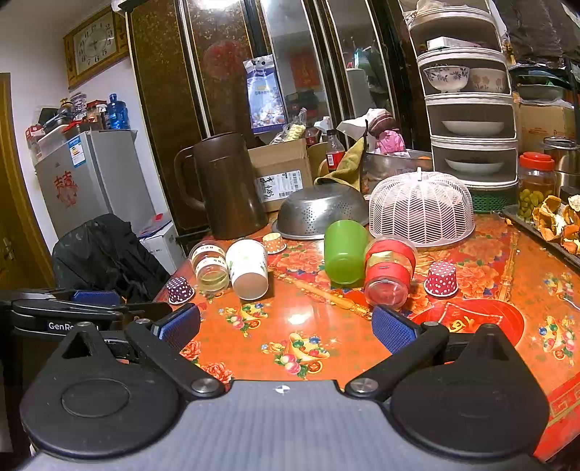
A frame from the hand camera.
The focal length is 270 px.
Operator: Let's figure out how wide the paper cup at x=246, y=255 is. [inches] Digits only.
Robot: 2.2
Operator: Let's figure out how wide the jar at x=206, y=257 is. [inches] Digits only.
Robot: 2.2
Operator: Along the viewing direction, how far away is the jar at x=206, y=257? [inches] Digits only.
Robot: 16.9
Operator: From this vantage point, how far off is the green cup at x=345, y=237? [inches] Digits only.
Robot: 14.9
